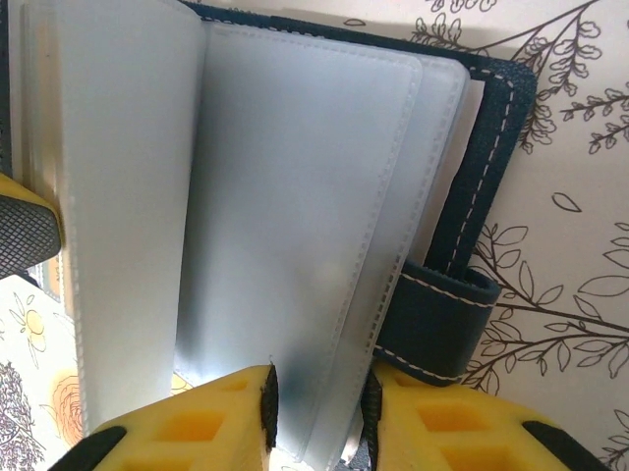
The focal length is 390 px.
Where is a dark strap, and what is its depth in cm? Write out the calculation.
Location: (437, 314)
Edges: (392, 300), (477, 339)
Apparent size = √((477 - 392)² + (339 - 300)²) = 94 px
Real size ≈ 1.8 cm
Depth = focal length · real size / apparent size = 390 · 1.8 / 94 = 7.5 cm
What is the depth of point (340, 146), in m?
0.077
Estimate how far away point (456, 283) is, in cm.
7.0
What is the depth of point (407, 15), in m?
0.080
